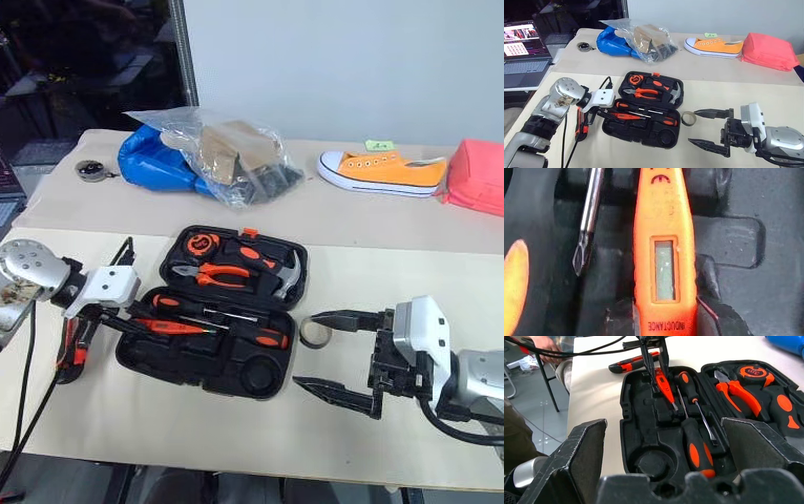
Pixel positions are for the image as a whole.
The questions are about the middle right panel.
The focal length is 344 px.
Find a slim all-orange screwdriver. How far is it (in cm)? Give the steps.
Pixel: (664, 254)
Edges: (635, 263), (694, 260)
Apparent size = √((694 − 635)² + (263 − 260)²) = 59 px
Real size ≈ 1.5 cm
Depth = focal length × real size / apparent size = 344 × 1.5 / 59 = 8.7 cm
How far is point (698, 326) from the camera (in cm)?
8.6
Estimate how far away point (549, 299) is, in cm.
11.1
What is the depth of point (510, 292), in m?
0.10
